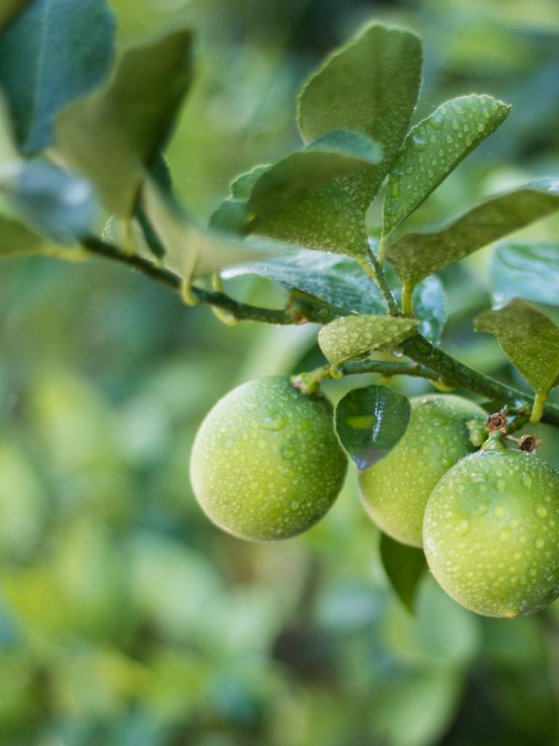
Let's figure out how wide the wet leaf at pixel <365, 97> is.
2.8 cm

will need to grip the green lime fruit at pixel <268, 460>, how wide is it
4.4 cm

